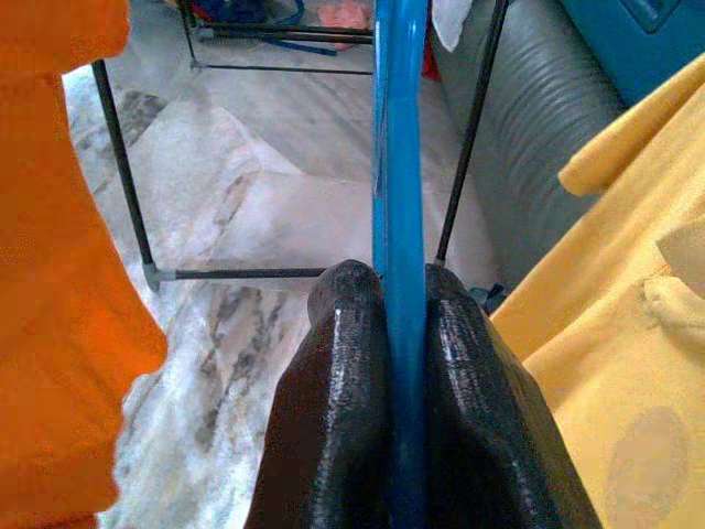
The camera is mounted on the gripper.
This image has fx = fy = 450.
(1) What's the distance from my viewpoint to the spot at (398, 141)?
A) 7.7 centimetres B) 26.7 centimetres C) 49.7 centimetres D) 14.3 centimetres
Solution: A)
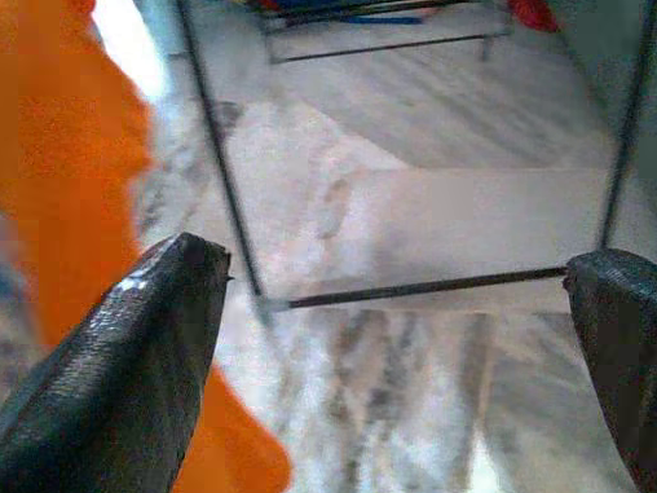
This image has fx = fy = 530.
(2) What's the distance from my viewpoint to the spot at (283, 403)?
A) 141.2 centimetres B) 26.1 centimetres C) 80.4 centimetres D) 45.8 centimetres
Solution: C)
